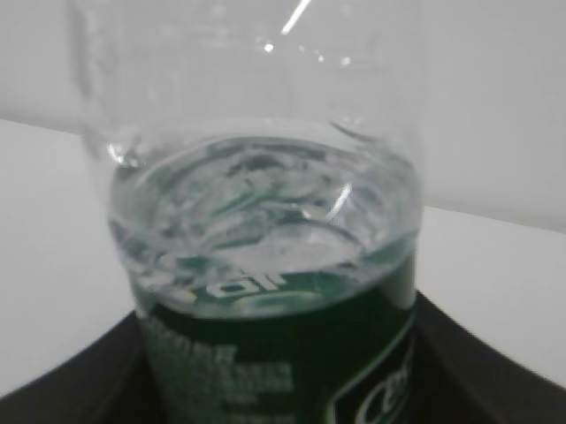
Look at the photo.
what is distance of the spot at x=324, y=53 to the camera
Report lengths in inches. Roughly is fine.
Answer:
Depth: 13 inches.
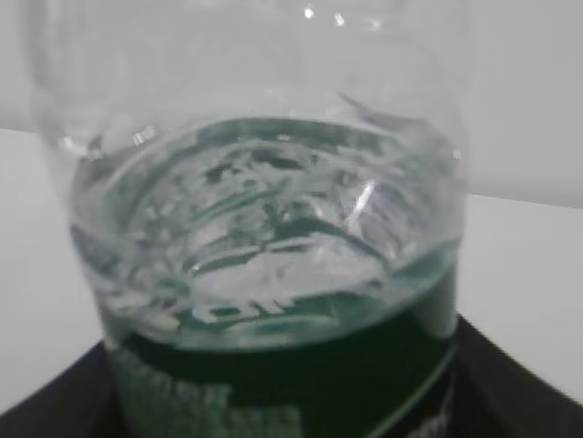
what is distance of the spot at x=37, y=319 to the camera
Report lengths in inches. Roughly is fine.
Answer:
Depth: 13 inches.
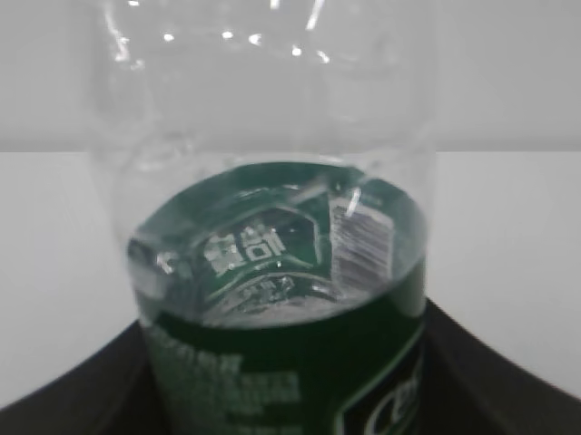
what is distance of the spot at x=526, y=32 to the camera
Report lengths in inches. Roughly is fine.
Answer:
Depth: 11 inches.
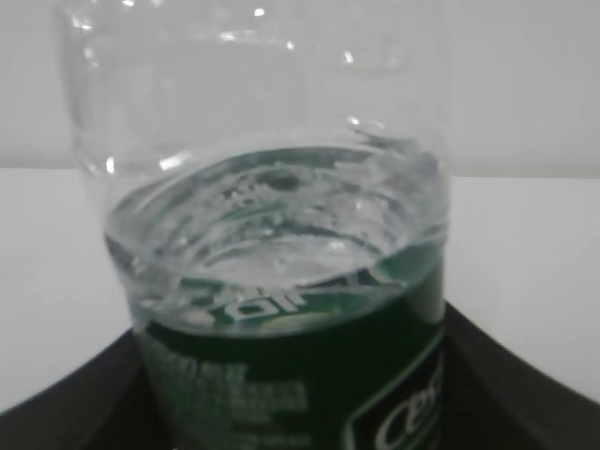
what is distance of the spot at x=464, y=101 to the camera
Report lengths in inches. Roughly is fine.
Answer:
Depth: 11 inches.
